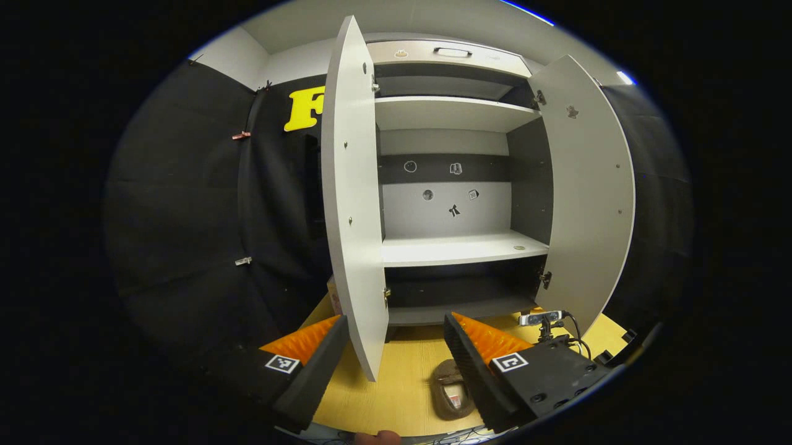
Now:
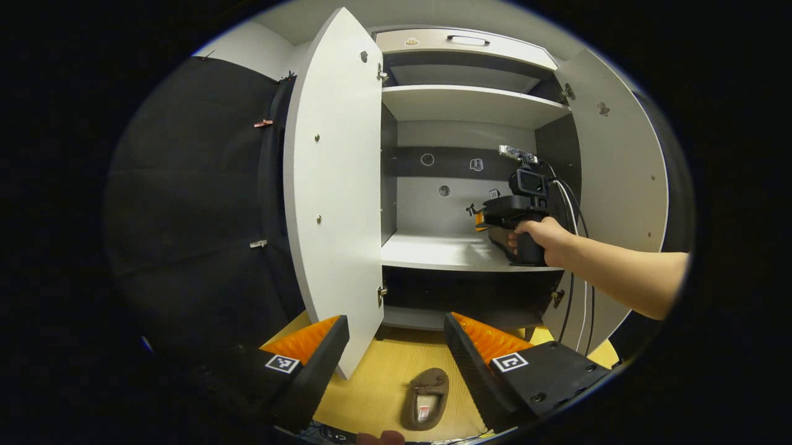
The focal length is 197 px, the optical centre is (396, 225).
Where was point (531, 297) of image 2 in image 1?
[521, 283]
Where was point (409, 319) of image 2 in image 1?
[410, 317]
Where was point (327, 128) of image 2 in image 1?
[350, 135]
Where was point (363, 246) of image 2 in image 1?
[371, 249]
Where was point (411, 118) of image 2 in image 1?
[393, 127]
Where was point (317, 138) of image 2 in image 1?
[345, 145]
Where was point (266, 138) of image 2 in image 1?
[244, 151]
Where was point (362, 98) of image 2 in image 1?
[363, 108]
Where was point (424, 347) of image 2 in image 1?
[431, 343]
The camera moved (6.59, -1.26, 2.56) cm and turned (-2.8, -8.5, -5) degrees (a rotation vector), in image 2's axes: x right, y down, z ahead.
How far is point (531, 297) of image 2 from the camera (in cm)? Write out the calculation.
Same point in image 1: (521, 283)
Lens distortion: too large to triangulate
Depth ≈ 49.3 cm
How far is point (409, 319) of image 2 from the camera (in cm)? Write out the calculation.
Same point in image 1: (410, 317)
Lens distortion: too large to triangulate
Depth ≈ 46.9 cm
